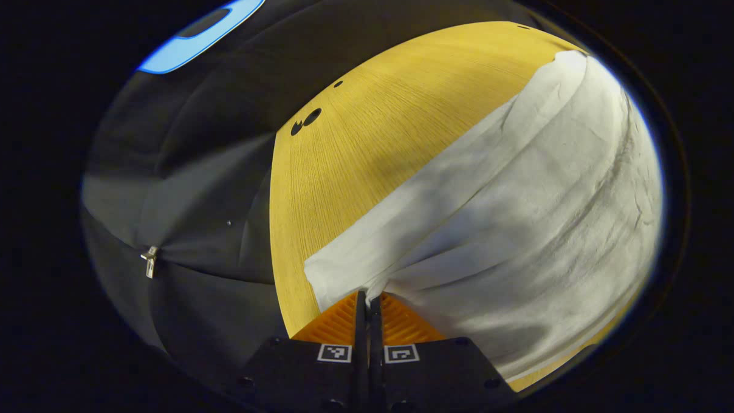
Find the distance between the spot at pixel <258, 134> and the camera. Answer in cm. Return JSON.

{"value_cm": 47.9}

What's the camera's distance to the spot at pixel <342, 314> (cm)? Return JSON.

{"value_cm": 10.5}

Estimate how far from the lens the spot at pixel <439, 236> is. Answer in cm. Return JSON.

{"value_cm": 12.4}

